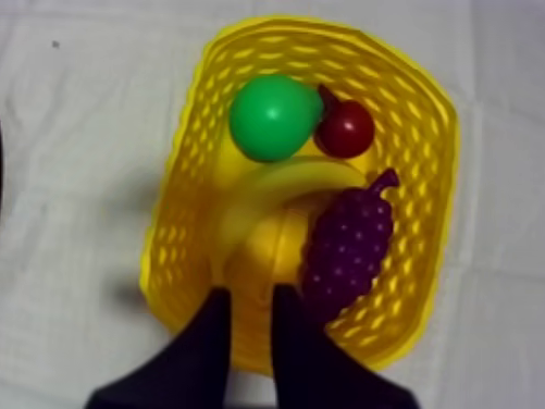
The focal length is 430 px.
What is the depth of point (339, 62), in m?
0.289
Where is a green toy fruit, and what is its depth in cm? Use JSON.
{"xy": [276, 107], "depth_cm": 28.8}
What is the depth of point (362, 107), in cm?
31.4
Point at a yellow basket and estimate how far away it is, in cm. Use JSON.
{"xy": [307, 49], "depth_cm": 28.0}
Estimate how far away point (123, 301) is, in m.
0.312
